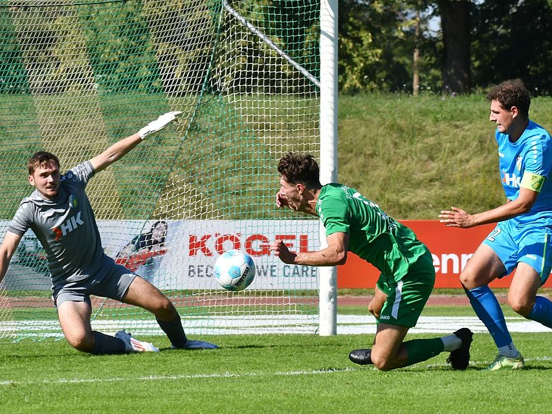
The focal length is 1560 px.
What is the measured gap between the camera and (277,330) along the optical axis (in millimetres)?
18000

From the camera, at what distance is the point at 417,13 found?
6934 centimetres

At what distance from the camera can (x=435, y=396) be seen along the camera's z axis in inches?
377

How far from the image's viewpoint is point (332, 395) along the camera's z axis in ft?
32.0

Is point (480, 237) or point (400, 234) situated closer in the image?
point (400, 234)

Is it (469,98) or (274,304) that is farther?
(469,98)

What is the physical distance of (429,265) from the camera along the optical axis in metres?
11.1

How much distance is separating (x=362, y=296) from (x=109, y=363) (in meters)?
17.2

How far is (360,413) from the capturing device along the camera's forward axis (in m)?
8.70

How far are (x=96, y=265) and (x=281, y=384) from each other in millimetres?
3866

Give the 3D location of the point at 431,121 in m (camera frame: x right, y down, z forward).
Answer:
(4.29, -2.34, 42.88)

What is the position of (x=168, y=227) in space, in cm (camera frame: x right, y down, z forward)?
(-157, 30, 2274)

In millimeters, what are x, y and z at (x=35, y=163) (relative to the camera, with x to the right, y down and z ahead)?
(-2074, -371, 13457)

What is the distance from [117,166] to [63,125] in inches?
94.6

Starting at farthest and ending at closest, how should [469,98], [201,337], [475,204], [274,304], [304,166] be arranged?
[469,98] > [475,204] > [274,304] > [201,337] > [304,166]

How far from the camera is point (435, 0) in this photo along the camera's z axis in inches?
2186

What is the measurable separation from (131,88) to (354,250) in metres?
11.8

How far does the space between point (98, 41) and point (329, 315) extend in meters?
7.28

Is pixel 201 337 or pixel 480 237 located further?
pixel 480 237

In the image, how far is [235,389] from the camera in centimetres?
1026

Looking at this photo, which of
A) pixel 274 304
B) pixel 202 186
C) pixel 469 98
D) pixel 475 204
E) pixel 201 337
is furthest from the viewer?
pixel 469 98

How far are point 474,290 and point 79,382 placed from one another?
307 cm

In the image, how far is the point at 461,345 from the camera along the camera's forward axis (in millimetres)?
11727
